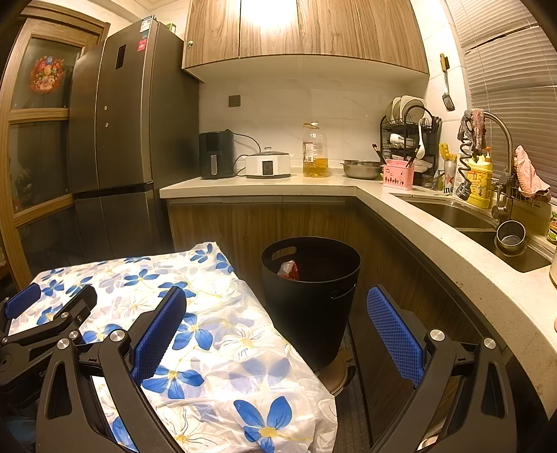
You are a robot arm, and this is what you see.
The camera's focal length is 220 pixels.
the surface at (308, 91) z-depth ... 131.9 cm
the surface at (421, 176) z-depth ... 105.3 cm
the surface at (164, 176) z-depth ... 106.6 cm
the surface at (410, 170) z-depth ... 88.6 cm
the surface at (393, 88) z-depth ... 123.4 cm
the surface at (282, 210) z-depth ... 103.1 cm
